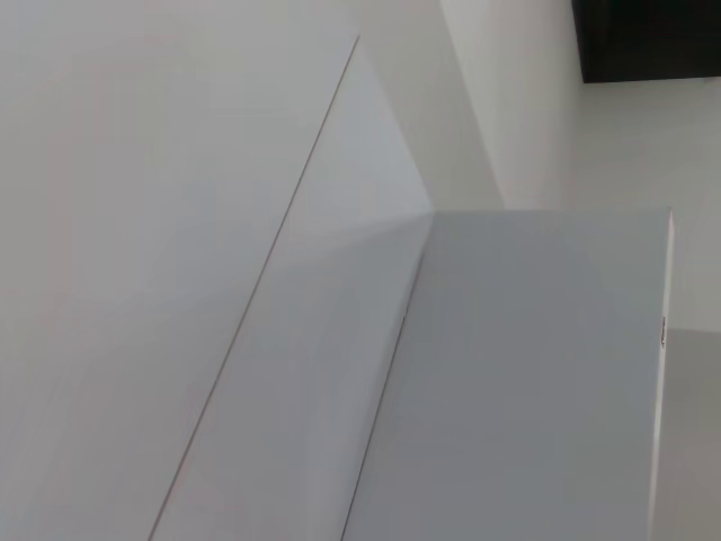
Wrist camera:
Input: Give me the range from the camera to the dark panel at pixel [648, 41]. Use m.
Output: Its depth is about 2.525 meters.
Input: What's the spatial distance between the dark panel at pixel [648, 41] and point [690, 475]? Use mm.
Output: Around 1559 millimeters.
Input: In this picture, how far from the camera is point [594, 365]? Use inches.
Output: About 37.4 inches from the camera.
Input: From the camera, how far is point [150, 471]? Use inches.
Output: It's 23.6 inches away.
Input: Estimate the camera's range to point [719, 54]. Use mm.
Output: About 2495 millimeters from the camera.
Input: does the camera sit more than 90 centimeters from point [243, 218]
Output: no
